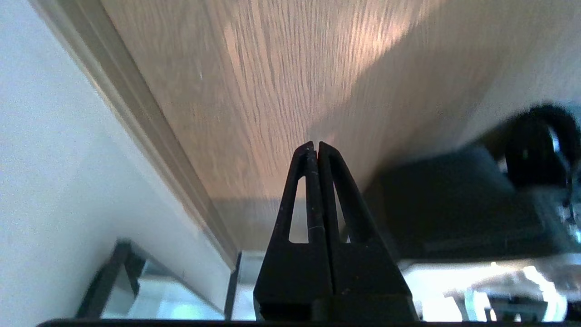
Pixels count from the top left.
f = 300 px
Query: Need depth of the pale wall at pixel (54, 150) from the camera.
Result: ~30.7 centimeters
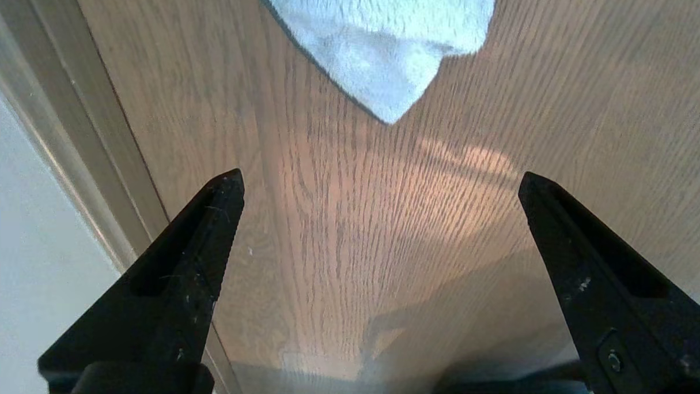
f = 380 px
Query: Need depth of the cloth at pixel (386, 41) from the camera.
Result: ~21.2 centimeters
